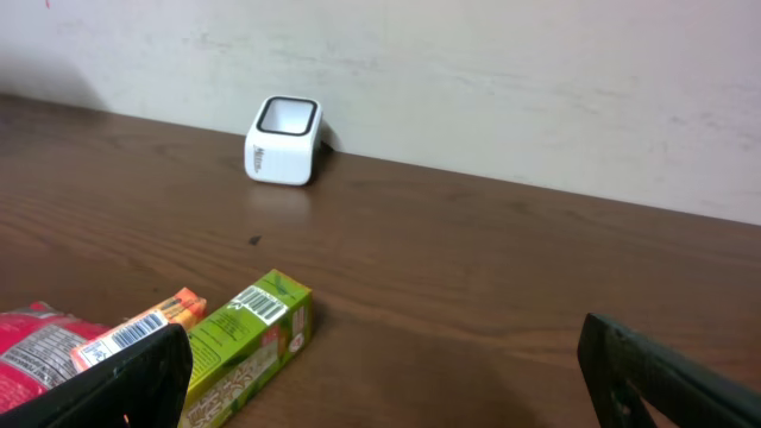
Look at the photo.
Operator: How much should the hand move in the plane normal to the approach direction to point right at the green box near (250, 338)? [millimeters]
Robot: 73mm left, then 87mm down
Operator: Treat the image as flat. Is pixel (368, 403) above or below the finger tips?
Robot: below
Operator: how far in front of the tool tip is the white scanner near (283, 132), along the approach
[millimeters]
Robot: 412mm
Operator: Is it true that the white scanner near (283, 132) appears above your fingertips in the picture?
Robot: yep
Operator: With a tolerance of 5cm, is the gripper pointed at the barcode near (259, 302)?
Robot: nope
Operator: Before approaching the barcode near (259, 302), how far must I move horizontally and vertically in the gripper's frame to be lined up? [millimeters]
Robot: 75mm left, then 83mm down
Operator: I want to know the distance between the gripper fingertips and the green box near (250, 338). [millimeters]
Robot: 150mm
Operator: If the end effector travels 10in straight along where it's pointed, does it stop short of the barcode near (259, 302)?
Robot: nope
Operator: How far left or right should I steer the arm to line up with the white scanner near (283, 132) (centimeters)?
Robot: 12.1cm left
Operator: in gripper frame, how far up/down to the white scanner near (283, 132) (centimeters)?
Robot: 3.9cm down
